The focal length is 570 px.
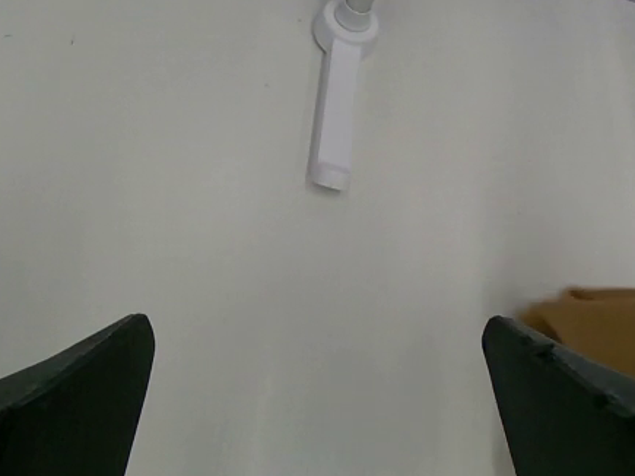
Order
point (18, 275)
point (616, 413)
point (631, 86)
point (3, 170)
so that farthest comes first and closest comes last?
point (631, 86), point (3, 170), point (18, 275), point (616, 413)

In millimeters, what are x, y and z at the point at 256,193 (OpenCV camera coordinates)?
(-50, -36, 471)

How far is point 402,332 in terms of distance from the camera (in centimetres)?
44.6

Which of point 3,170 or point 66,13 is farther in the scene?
point 66,13

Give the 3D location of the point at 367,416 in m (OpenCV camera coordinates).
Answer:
(0.036, 0.131, 0.410)

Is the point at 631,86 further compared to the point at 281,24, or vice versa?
the point at 631,86

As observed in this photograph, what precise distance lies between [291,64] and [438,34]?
0.17 m

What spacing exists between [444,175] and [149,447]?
1.100ft

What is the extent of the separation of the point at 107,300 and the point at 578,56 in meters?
0.56

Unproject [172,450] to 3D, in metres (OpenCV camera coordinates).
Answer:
(-0.096, 0.141, 0.373)

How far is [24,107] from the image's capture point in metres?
0.46

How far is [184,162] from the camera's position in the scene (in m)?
0.47

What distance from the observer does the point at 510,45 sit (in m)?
0.62

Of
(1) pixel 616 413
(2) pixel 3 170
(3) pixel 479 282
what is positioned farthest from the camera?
(3) pixel 479 282

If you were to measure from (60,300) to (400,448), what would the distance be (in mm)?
265

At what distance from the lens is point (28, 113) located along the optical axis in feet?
1.50

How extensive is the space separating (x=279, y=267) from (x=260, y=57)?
21.1 cm

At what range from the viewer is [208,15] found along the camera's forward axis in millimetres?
542

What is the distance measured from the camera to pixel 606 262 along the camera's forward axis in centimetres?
52.0

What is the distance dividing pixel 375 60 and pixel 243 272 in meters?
0.26

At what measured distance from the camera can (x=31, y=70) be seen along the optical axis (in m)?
0.48

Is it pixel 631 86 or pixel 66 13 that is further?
pixel 631 86

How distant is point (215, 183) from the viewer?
46.7 cm
